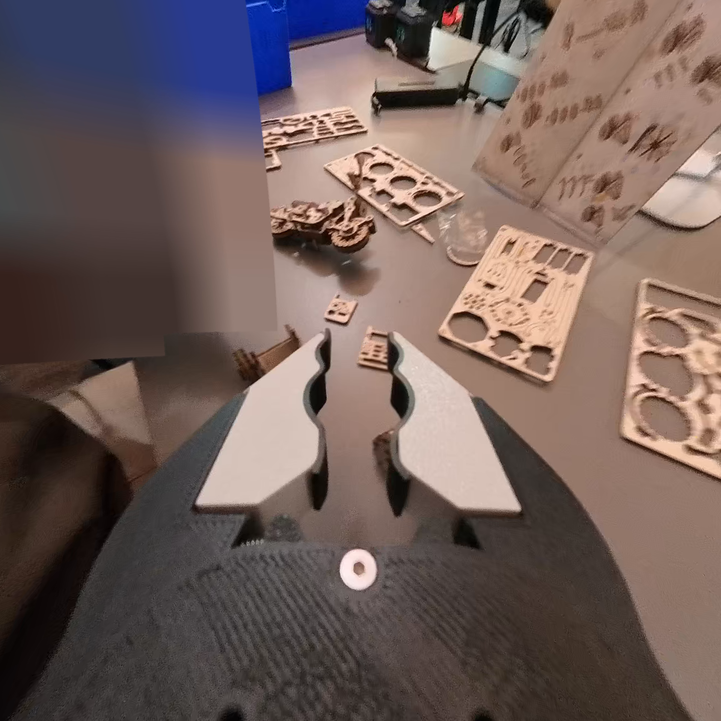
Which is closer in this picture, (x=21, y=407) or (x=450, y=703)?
(x=450, y=703)

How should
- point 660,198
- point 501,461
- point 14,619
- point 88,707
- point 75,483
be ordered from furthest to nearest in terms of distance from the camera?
point 660,198 > point 75,483 > point 14,619 > point 501,461 > point 88,707

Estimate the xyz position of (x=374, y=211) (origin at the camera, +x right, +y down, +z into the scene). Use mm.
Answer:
(17, -170, 345)

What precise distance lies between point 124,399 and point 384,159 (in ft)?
1.381

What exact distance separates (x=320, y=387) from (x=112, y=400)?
32.9 centimetres

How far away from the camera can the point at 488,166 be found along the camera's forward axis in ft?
1.152

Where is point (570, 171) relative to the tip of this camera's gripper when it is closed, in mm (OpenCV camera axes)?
(213, -177, 154)

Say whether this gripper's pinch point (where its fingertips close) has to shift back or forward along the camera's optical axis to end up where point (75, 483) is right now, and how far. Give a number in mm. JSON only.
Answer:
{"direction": "forward", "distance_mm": 81}

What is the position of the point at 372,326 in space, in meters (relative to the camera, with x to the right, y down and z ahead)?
(0.010, -0.029, 0.261)

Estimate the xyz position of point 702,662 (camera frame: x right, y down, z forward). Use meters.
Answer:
(0.167, 0.148, 0.148)

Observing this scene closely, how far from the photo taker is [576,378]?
0.229 metres

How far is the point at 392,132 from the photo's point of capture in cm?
44.0

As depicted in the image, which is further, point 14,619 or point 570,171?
point 570,171

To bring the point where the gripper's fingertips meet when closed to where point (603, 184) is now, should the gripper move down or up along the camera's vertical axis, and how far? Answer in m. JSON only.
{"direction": "up", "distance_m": 0.154}

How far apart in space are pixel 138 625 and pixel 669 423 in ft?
0.970

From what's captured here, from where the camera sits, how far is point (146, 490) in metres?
0.066

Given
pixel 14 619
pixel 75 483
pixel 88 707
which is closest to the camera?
pixel 88 707

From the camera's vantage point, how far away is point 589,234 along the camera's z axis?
305mm

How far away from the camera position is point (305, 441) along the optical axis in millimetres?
78

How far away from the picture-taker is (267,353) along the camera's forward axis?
20.8cm

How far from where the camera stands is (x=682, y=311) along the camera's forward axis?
254mm

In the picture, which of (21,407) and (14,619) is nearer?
(14,619)

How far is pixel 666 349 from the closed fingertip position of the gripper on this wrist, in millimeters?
253

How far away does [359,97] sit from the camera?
1.675ft

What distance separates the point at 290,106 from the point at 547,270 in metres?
0.495

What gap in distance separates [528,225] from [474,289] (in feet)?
0.394

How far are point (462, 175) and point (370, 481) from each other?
1.239 ft
